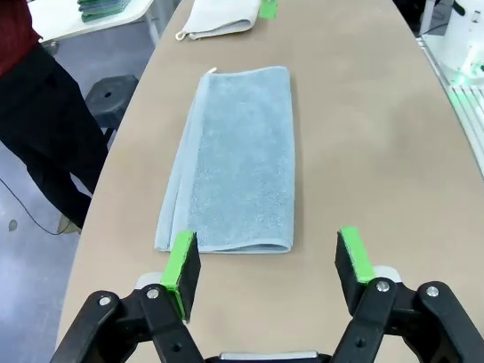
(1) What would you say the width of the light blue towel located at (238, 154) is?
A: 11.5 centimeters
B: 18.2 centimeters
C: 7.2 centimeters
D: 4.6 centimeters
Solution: B
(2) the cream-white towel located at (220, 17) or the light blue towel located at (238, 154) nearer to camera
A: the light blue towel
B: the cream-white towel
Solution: A
